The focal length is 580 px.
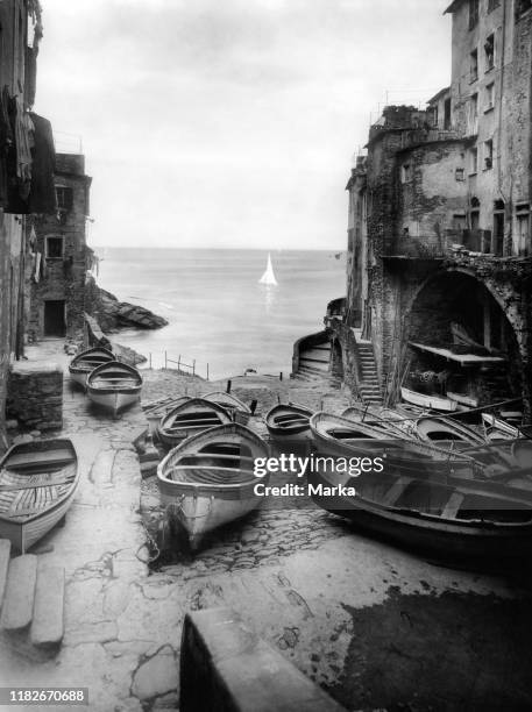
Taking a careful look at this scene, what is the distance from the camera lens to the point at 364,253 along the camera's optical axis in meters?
32.0

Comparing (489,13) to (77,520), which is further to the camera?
(489,13)

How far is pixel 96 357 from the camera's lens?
24500 millimetres

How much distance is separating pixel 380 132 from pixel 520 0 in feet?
25.2

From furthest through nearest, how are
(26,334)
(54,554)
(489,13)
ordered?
(26,334) > (489,13) > (54,554)

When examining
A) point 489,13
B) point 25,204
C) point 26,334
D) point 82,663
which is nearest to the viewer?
point 82,663

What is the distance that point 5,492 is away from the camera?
36.1 ft

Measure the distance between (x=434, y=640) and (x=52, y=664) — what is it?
5.20m

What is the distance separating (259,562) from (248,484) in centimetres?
157

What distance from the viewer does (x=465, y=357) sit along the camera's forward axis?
71.4 ft

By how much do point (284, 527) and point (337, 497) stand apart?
126 centimetres

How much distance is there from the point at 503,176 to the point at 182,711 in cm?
2137

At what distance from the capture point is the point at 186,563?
32.6ft

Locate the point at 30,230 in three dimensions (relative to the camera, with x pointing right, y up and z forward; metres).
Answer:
(-10.86, 5.78, 26.67)

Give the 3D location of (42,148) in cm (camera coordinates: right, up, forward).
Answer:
(-466, 433, 1203)

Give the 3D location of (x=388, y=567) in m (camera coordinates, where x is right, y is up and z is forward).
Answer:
(2.18, -3.76, 10.28)

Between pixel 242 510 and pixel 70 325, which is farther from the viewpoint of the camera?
pixel 70 325

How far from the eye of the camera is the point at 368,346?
93.4ft

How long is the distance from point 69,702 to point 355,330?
27770 millimetres

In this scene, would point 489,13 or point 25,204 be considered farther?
point 489,13

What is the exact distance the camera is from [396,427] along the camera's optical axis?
1567 cm

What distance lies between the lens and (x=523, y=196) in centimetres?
2034

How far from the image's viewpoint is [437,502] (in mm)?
11344
